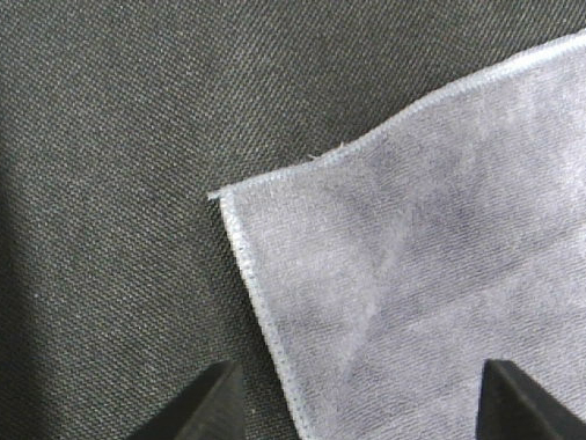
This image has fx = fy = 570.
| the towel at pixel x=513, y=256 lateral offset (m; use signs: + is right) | 0.06 |
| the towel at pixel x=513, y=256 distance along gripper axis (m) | 0.10 |
